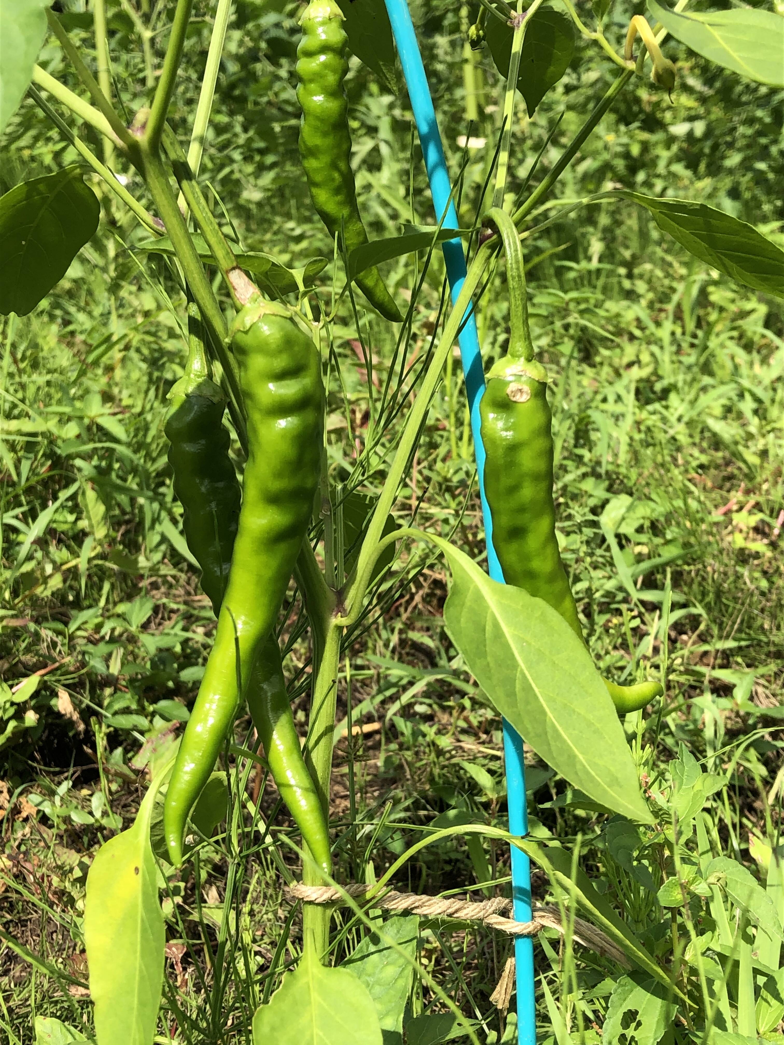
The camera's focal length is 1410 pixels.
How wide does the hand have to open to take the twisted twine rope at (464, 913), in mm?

Around 6 millimeters

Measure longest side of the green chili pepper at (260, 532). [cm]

Around 15 centimeters

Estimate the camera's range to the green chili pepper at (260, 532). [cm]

Around 39 centimeters

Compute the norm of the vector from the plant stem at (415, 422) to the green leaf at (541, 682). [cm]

Around 9 centimeters

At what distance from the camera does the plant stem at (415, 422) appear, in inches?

Around 16 inches

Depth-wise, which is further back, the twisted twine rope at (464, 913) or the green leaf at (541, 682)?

The twisted twine rope

